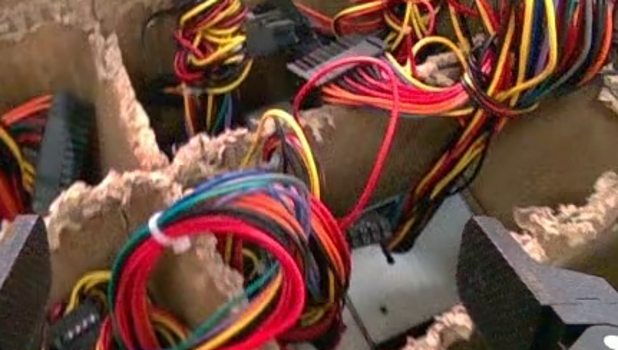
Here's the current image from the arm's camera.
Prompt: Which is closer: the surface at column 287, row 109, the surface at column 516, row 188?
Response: The surface at column 287, row 109 sits closer.

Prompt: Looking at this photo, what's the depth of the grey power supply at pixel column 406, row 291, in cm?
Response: About 31.5 centimetres.

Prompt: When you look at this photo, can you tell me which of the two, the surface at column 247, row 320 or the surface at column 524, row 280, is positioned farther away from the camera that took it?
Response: The surface at column 247, row 320 is the farther one.

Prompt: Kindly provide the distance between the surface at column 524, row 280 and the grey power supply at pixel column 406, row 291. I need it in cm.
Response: About 19.9 centimetres.

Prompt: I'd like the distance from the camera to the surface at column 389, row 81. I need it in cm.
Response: The surface at column 389, row 81 sits about 23.9 centimetres away.

